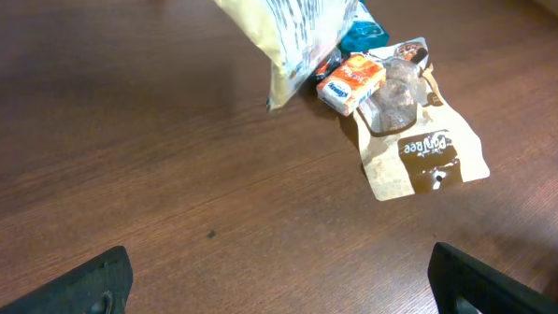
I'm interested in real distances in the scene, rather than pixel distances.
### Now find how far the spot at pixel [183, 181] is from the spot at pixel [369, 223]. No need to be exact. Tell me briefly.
Estimated: 20 cm.

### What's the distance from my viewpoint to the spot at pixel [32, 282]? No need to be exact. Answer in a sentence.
The spot at pixel [32, 282] sits about 23 cm away.

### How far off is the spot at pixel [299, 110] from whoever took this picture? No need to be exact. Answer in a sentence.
I'd say 38 cm.

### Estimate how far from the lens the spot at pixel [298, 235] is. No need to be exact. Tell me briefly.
Close to 30 cm.

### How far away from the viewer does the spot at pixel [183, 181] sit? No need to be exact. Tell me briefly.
Somewhere near 30 cm.

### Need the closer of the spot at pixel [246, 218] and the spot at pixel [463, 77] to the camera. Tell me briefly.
The spot at pixel [246, 218], it seems.

